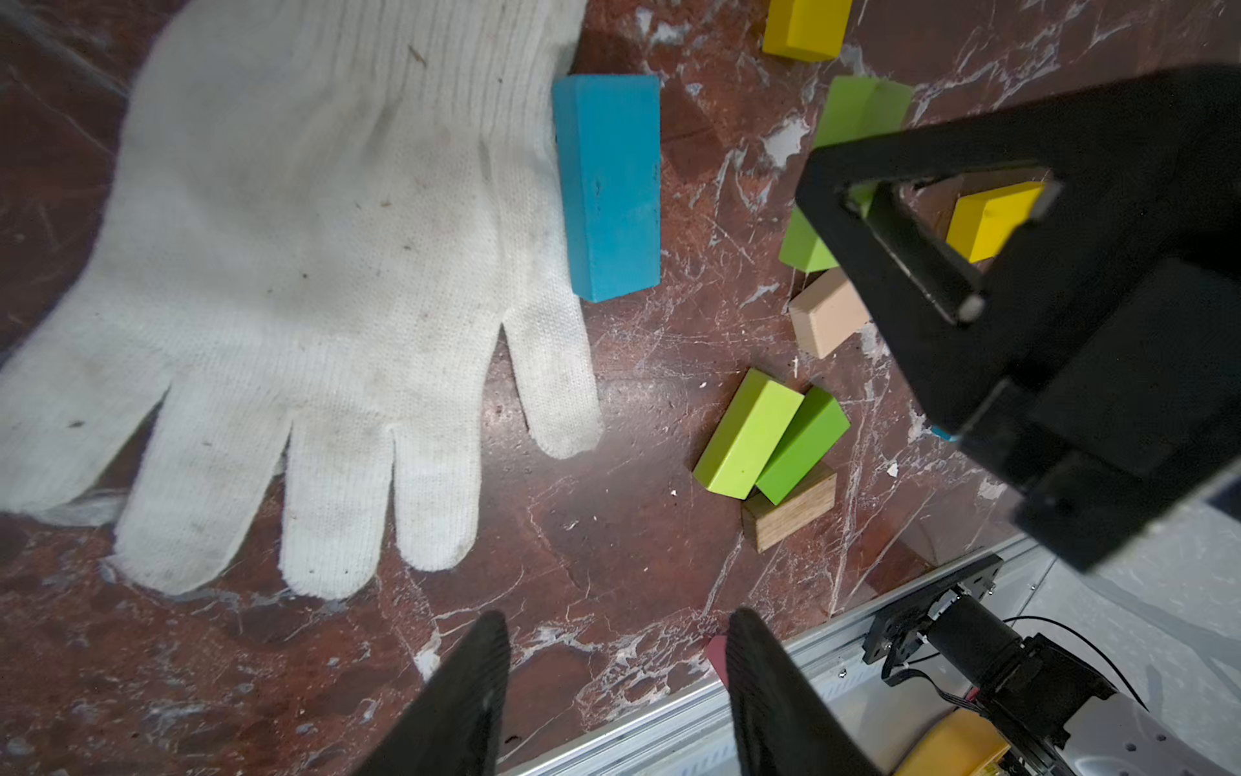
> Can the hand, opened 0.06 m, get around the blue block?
Yep
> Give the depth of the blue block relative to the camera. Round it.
About 0.12 m
